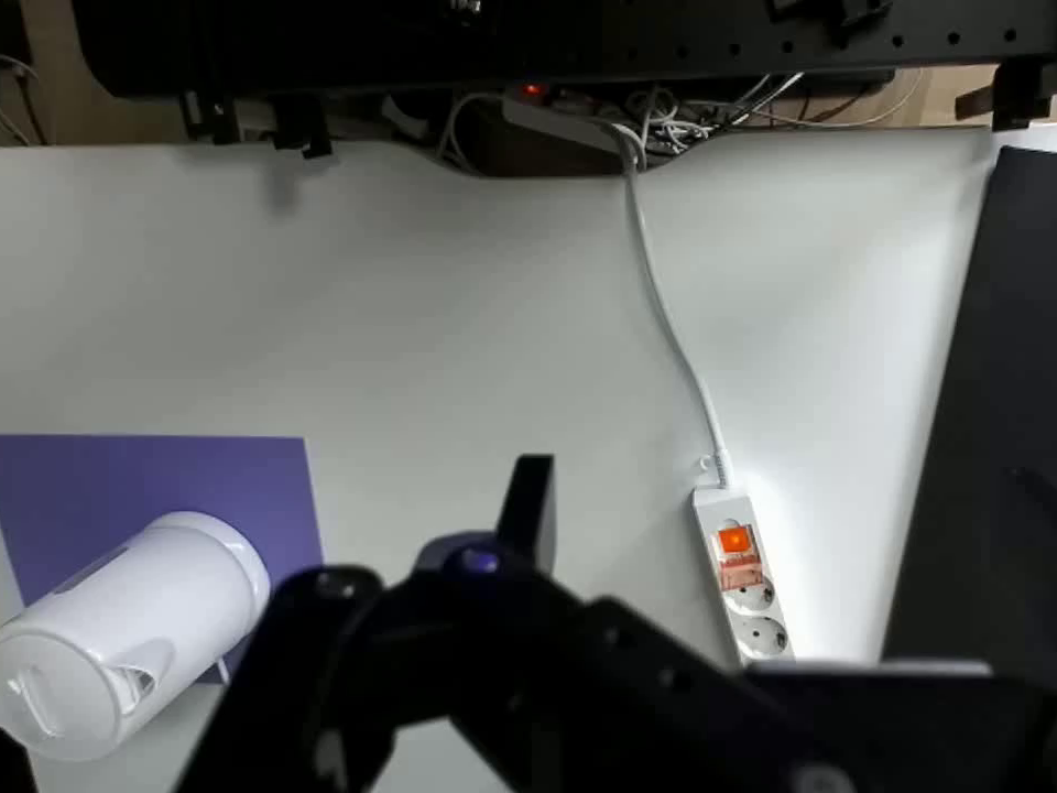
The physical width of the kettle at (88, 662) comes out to 12 centimetres.
